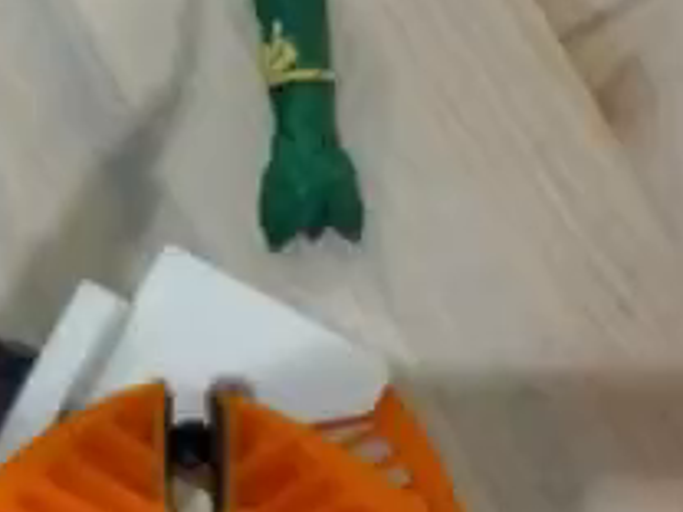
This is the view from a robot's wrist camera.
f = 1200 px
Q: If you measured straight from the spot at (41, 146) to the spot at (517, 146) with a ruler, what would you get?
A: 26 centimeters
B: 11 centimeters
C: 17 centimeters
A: C
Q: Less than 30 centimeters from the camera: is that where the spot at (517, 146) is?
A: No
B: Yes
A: A
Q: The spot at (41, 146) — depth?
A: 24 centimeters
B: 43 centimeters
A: B
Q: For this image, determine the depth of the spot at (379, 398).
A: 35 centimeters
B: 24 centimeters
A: B
